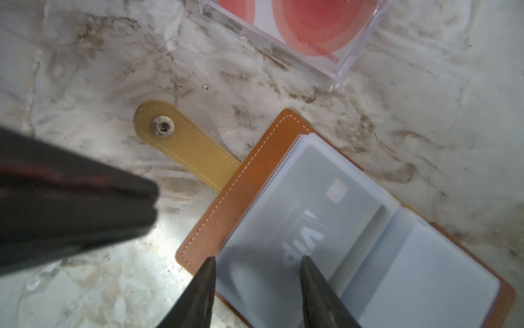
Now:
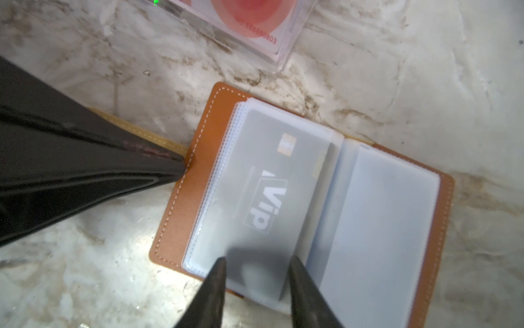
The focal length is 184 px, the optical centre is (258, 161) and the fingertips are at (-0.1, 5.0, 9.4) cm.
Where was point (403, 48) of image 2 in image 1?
[466, 70]
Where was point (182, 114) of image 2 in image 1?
[238, 128]
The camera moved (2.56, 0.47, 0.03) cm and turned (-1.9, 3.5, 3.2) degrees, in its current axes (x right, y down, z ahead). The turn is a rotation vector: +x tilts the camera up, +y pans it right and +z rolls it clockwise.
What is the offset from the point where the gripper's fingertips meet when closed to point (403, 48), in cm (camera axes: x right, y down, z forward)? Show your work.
Match in image 1: (466, 70)
Lens distortion: small
Without the rotation = (466, 70) rotated by (1.9, -3.5, -3.2) degrees = (440, 58)
Shift in x = 440 - 403 = 37 px
Pixels from centre = 440 - 258 = 182 px
Depth = (focal length * move right - pixels from centre * move ahead) / shift = (184 * 2.56 - 182 * 0.03) / 37 = (471.04 - 5.46) / 37 = 465.58 / 37 = 12.6 cm
Right of the camera ~ 10.0 cm
Down from the camera ~ -7.3 cm
Offset = (right, down, depth) - fingertips = (10.0, -7.3, 12.6) - (-0.1, 5.0, 9.4) = (10.1, -12.3, 3.2) cm
Between the fingers? no
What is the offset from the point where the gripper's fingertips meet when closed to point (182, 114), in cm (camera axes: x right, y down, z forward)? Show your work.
Match in image 1: (238, 128)
Lens distortion: small
Without the rotation = (238, 128) rotated by (1.9, -3.5, -3.2) degrees = (224, 123)
Shift in x = 224 - 182 = 42 px
Pixels from centre = 224 - 258 = -34 px
Depth = (focal length * move right - pixels from centre * move ahead) / shift = (184 * 2.56 - (-34) * 0.03) / 42 = (471.04 - (-1.02)) / 42 = 472.06 / 42 = 11.2 cm
Right of the camera ~ -4.6 cm
Down from the camera ~ -2.7 cm
Offset = (right, down, depth) - fingertips = (-4.6, -2.7, 11.2) - (-0.1, 5.0, 9.4) = (-4.5, -7.7, 1.8) cm
Between the fingers? no
